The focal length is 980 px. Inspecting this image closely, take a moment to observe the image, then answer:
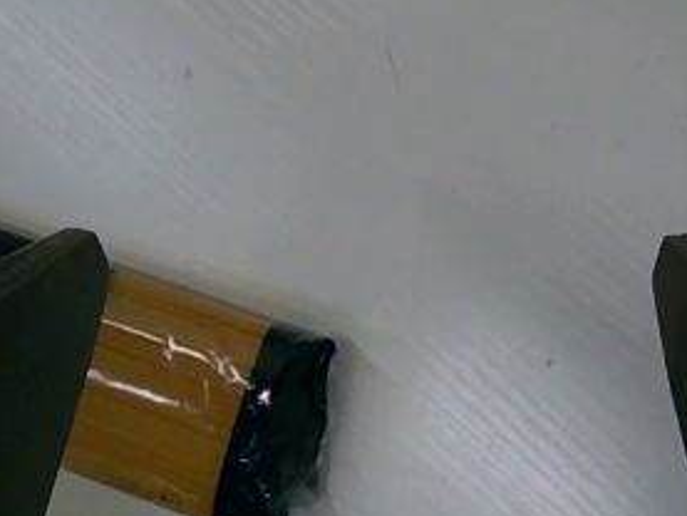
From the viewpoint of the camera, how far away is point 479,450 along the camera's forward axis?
1.155 feet

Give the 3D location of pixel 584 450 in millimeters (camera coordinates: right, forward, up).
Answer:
(84, 343, -66)

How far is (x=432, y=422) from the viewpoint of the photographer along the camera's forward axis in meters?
0.35

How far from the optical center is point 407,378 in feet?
1.15

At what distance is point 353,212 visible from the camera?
1.107 ft

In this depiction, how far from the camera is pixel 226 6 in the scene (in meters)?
0.33

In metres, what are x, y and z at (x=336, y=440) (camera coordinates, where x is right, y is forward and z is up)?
(-0.002, 0.364, -0.065)

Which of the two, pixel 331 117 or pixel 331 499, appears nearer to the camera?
pixel 331 117

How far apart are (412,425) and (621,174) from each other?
11.6cm

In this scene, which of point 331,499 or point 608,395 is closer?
point 608,395

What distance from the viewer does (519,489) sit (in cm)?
35.3

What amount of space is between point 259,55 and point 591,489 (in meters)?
0.19

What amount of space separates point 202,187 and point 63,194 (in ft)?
0.18

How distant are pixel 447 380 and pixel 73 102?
16.5 cm

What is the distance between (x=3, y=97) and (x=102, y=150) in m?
0.04

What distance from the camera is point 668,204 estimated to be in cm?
31.1

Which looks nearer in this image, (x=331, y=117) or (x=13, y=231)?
(x=331, y=117)

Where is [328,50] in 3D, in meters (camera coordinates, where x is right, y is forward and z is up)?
(-0.005, 0.323, 0.069)

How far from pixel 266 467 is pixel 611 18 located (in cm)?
18.7

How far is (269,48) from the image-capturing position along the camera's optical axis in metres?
0.33

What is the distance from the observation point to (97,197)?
35.8 cm
